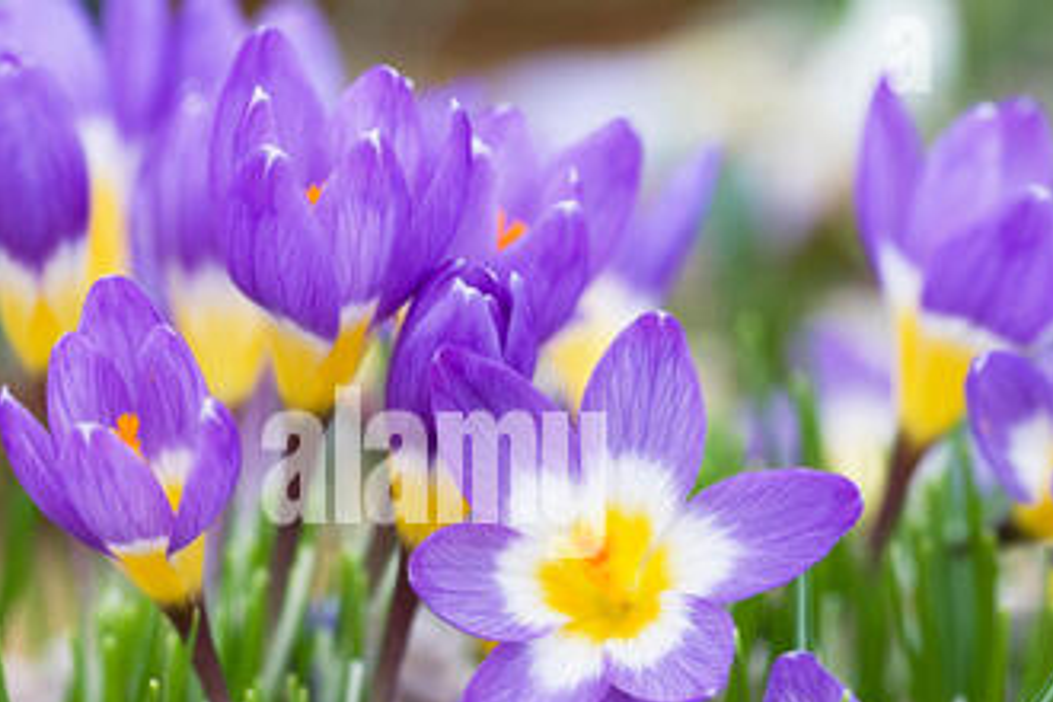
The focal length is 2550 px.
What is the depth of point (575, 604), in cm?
25.9
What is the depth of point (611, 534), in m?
0.261
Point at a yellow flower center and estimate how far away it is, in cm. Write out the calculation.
Pixel: (607, 575)
Edges: (566, 630), (652, 524)
Size in the image = sqrt((652 - 566)^2 + (630 - 524)^2) = 136 px
Real size ≈ 1.4 cm
Distance from the camera = focal length * real size / size in the image = 2550 * 1.4 / 136 = 26.2 cm
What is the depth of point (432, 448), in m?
0.260
